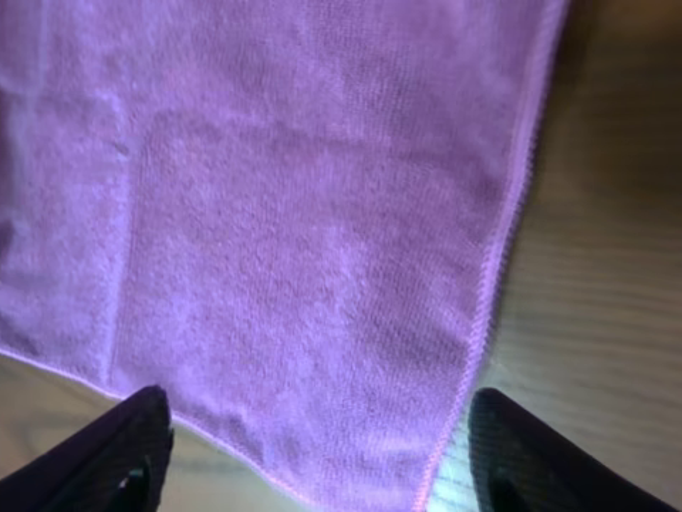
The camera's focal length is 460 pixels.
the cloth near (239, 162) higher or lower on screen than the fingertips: Higher
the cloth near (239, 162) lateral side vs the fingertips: Left
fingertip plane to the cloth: 12 cm
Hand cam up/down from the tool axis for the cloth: Up
